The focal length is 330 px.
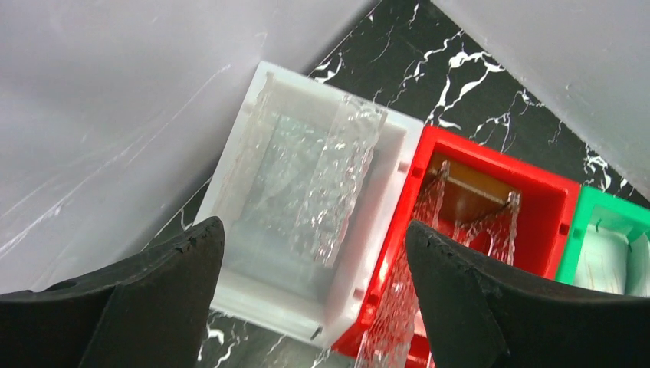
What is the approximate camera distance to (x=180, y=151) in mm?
227

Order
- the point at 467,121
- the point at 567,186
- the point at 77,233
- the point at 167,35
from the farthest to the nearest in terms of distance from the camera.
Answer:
the point at 467,121 → the point at 567,186 → the point at 77,233 → the point at 167,35

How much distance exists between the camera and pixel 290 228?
11.31 inches

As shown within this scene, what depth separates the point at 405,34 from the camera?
0.32m

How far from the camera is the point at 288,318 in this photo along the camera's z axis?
0.804ft

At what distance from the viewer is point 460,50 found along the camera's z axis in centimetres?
31.8

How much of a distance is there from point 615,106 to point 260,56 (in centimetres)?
30.2

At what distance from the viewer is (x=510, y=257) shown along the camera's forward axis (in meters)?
0.21

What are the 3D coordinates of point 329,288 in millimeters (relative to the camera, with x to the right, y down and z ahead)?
(9, 86, 280)

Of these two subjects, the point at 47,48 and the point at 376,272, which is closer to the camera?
the point at 47,48

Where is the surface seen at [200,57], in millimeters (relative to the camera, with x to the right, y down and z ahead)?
(-61, -66, 168)

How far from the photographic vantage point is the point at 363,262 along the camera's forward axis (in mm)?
218

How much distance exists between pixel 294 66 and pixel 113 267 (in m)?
0.23

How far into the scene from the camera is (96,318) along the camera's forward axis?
0.211ft

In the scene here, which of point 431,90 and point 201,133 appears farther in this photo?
point 431,90

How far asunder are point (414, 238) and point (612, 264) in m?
0.23

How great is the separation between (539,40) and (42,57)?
0.34 meters

